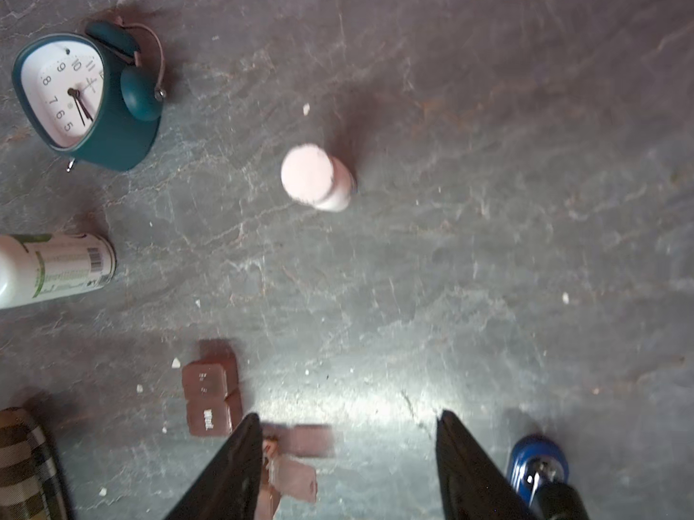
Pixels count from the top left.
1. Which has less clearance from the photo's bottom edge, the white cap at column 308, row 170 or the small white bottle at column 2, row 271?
the small white bottle
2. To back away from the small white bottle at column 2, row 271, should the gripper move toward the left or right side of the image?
right
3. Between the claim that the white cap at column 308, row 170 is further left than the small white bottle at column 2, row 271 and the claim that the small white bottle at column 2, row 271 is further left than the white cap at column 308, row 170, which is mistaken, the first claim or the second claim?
the first claim
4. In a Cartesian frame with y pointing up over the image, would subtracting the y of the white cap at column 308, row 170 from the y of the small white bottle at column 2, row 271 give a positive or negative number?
negative
